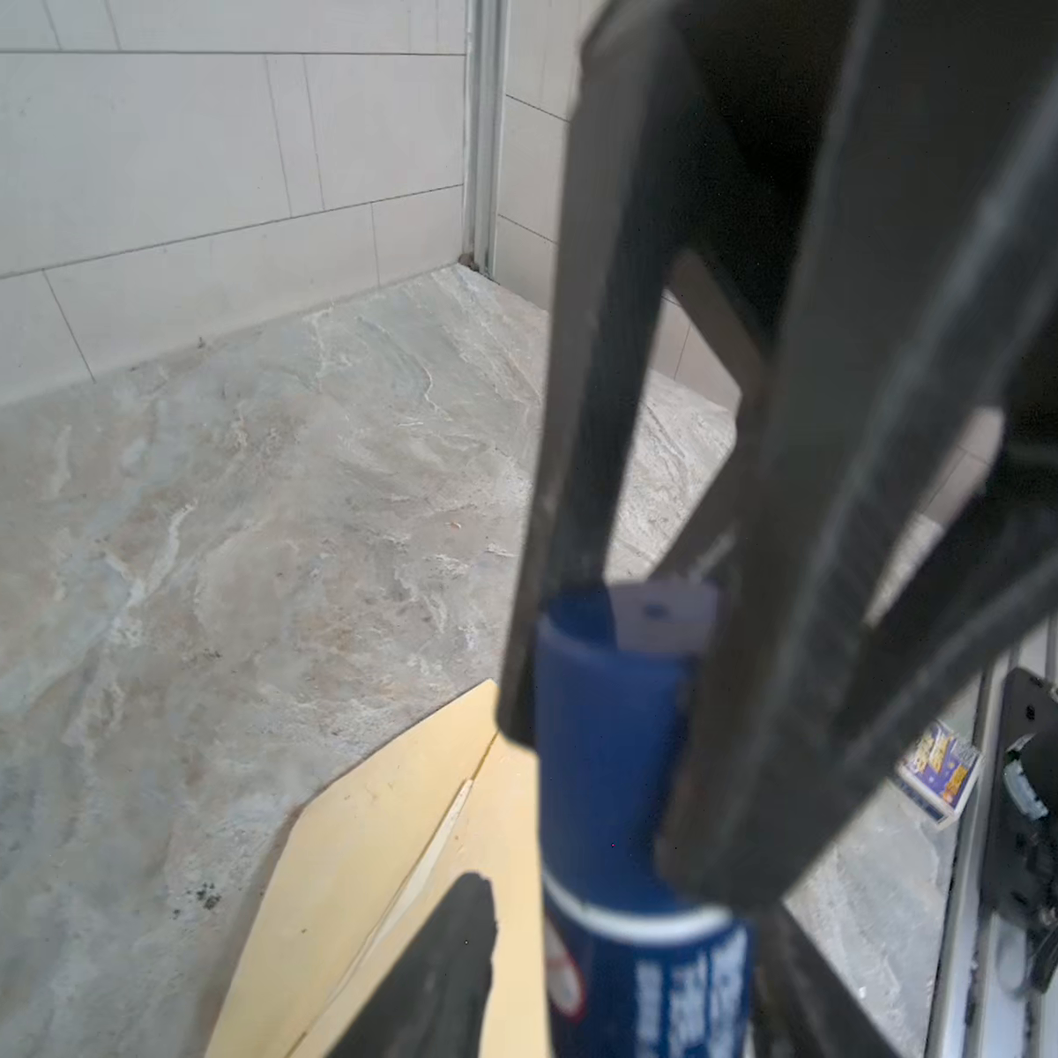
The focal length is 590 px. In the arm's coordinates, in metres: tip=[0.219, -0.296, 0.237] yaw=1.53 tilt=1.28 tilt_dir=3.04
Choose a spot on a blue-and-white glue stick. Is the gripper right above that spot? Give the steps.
Blue-and-white glue stick: at (650, 957)
Going straight down, the gripper lands at: (612, 905)
Error right in the image ~ -0.003 m
Error up in the image ~ -0.016 m
Image right, in the arm's axes = (cos(yaw), sin(yaw)) = (cos(1.53), sin(1.53)) = (0.041, 0.999)
Image up, in the arm's axes = (-sin(yaw), cos(yaw)) = (-0.999, 0.041)
Move = error right * image right + error up * image up = -0.003 * (0.041, 0.999) + (-0.016) * (-0.999, 0.041) = (0.016, -0.004) m
New position = tip + move = (0.219, -0.296) + (0.016, -0.004) = (0.235, -0.300) m
Distance to move = sqrt(0.016**2 + (-0.004)**2) = 0.016 m
Lined up (within 0.02 m)? 0.016 < 0.02, so yes
